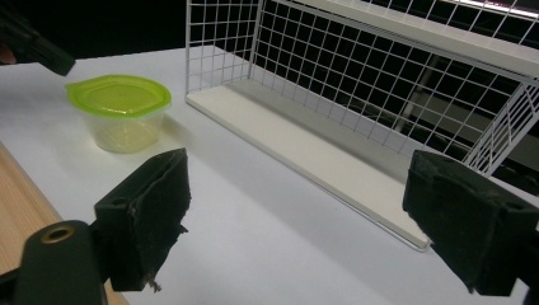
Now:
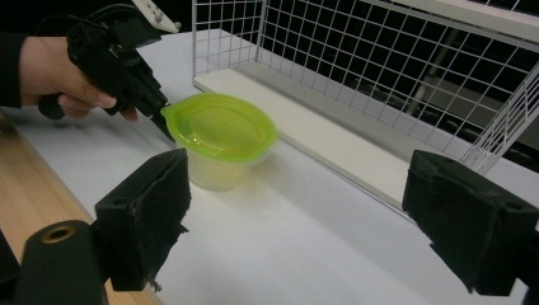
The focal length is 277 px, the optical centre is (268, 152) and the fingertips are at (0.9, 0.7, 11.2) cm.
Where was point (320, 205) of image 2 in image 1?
[310, 222]
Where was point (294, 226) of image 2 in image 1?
[282, 243]
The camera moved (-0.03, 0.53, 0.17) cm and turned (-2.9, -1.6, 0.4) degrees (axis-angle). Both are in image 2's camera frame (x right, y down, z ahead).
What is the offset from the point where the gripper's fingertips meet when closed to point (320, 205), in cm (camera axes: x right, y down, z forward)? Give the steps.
Match in image 1: (310, 222)
Lens distortion: small
Corrected for the turn = (310, 222) rotated by (2.9, 1.6, -0.4) degrees = (318, 207)
Disparity in x = 318 − 320 = -2 px, too small to triangulate
Estimated depth ≈ 29.7 cm
Right of the camera = (x − centre x) × depth / focal length = (320 − 268) × 29.7 / 277 = 5.6 cm
Down from the camera = (y − centre y) × depth / focal length = (205 − 152) × 29.7 / 277 = 5.7 cm
From the fingertips = (right, down, depth) − fingertips = (5.6, 5.7, 29.7) − (0.9, 0.7, 11.2) = (4.7, 5.0, 18.5) cm
If I closed now, would that point be between the fingertips? no
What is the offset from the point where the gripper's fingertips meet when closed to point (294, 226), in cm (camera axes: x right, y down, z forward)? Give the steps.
Match in image 1: (282, 243)
Lens distortion: small
Corrected for the turn = (282, 243) rotated by (2.9, 1.6, -0.4) degrees = (290, 228)
Disparity in x = 290 − 294 = -4 px, too small to triangulate
Estimated depth ≈ 26.8 cm
Right of the camera = (x − centre x) × depth / focal length = (294 − 268) × 26.8 / 277 = 2.5 cm
Down from the camera = (y − centre y) × depth / focal length = (226 − 152) × 26.8 / 277 = 7.2 cm
From the fingertips = (right, down, depth) − fingertips = (2.5, 7.2, 26.8) − (0.9, 0.7, 11.2) = (1.6, 6.5, 15.6) cm
If I closed now, would that point be between the fingertips? no
